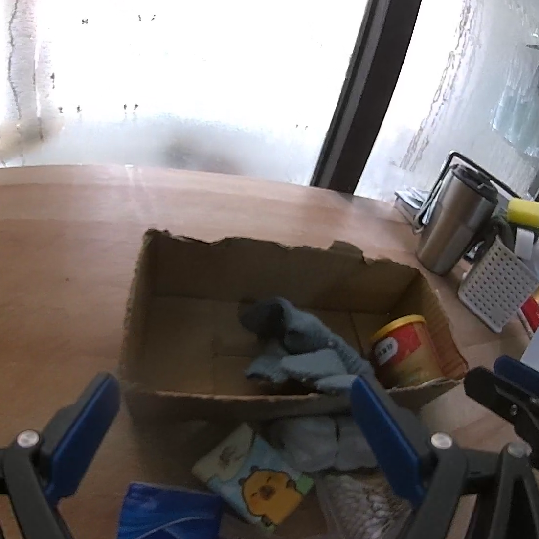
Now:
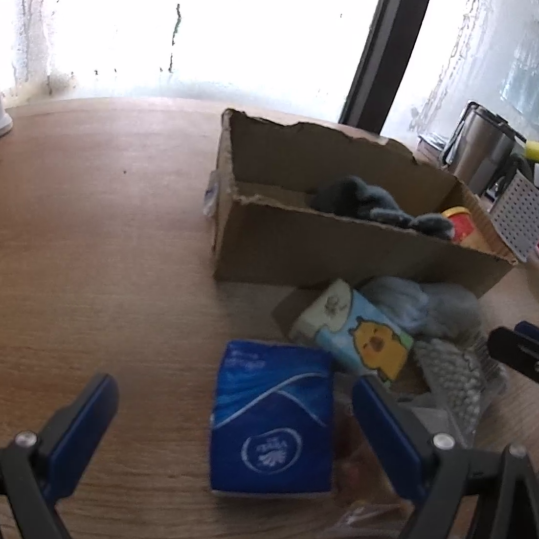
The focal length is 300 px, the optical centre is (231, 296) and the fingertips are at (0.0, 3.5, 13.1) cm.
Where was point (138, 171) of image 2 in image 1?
[81, 278]
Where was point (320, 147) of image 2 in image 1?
[251, 260]
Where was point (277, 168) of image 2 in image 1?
[205, 283]
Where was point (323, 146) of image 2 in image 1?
[254, 259]
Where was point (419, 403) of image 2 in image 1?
out of view
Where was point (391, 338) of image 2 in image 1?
[285, 485]
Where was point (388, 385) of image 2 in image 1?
[271, 529]
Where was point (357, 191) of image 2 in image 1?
[283, 319]
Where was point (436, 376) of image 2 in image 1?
[338, 510]
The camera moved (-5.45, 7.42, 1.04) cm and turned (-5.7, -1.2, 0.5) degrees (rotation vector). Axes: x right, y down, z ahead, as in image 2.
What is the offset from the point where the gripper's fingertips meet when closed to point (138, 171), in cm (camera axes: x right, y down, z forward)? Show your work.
Same point in image 1: (81, 278)
Lens distortion: too large to triangulate
Estimated depth ≈ 25.2 cm
Right of the camera ≈ -8.7 cm
Down from the camera ≈ -11.6 cm
Offset = (right, down, depth) - fingertips = (-8.7, -11.6, 25.2) - (0.0, 3.5, 13.1) = (-8.7, -15.1, 12.1) cm
Would the fingertips close on that exact spot? no
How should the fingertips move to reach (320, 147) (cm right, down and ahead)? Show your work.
Same point in image 1: (251, 260)
Lens distortion: too large to triangulate
Estimated depth ≈ 22.5 cm
Right of the camera ≈ 7.5 cm
Down from the camera ≈ -12.6 cm
Offset = (right, down, depth) - fingertips = (7.5, -12.6, 22.5) - (0.0, 3.5, 13.1) = (7.5, -16.1, 9.4) cm
Would the fingertips close on that exact spot? no
